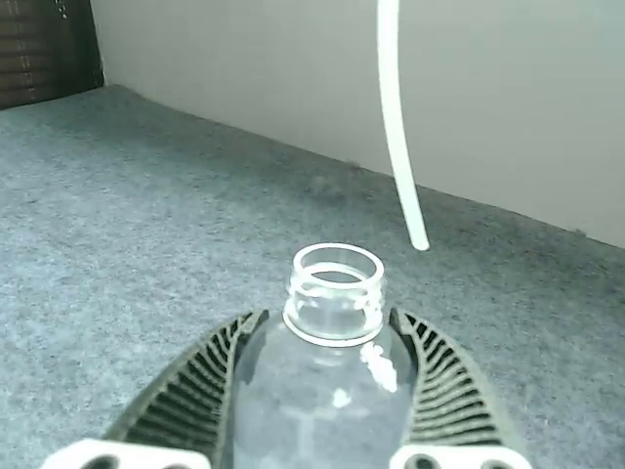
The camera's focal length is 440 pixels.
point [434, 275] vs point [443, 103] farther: point [443, 103]
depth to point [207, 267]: 345 millimeters
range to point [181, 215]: 406 millimeters
